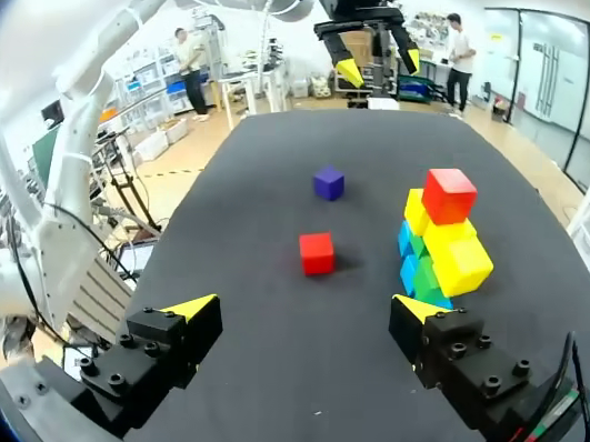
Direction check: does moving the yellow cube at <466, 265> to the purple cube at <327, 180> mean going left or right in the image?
Left.
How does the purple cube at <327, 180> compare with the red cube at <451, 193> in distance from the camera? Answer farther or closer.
Farther.
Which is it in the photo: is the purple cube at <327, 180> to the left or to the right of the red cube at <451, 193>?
Left.
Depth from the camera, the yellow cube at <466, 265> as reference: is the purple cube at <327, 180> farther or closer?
Farther.
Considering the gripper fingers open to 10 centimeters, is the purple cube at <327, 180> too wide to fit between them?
No.
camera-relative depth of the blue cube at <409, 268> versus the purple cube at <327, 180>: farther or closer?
Closer.
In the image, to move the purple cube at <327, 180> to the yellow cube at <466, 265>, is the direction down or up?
Down.
